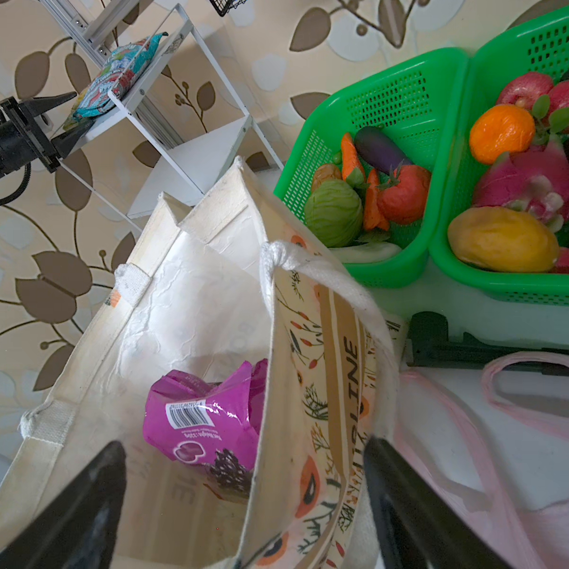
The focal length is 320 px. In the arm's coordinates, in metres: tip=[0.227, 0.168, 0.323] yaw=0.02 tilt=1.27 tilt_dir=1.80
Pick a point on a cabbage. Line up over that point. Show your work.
Cabbage: at (334, 208)
Going straight down, the gripper lands at: (435, 539)
Gap right in the picture ~ 0.015 m (measured parallel to the ground, though from here the point appears left of the landing spot)
Gap up in the picture ~ 0.341 m
Picture right, in the arm's axes = (cos(yaw), sin(yaw)) = (cos(0.02), sin(0.02)) = (1.000, 0.020)
Picture up, in the arm's axes = (-sin(yaw), cos(yaw)) = (-0.020, 1.000)
Move = gap right * picture right + gap up * picture up = 0.015 * (1.000, 0.020) + 0.341 * (-0.020, 1.000) = (0.008, 0.341) m
New position = tip + move = (0.227, 0.168) + (0.008, 0.341) = (0.235, 0.509) m
Length of the move = sqrt(0.008**2 + 0.341**2) = 0.341 m
Lined up already (within 0.02 m)? 0.341 >= 0.02, so no
